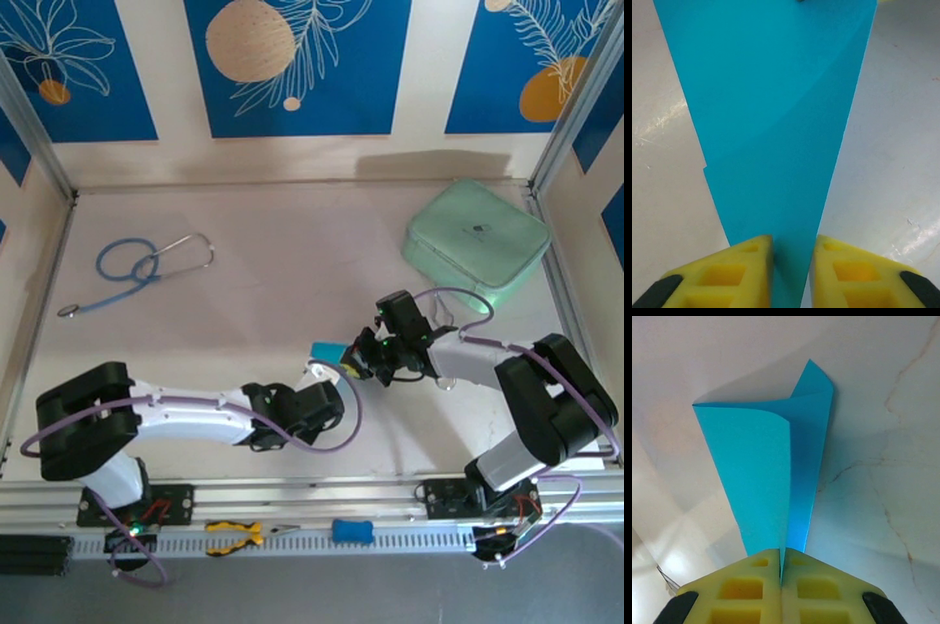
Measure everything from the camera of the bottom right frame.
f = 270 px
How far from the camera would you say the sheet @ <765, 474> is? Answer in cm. 11.0 centimeters
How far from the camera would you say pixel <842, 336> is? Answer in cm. 6.5 centimeters
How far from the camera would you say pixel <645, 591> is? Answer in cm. 65.9 centimeters
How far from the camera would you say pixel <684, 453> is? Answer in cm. 17.2 centimeters
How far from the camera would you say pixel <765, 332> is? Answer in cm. 8.0 centimeters
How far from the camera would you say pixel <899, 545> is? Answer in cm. 8.7 centimeters
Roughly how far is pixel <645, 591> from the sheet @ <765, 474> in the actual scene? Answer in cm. 71.7 centimeters
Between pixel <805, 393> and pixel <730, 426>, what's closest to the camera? Pixel <805, 393>
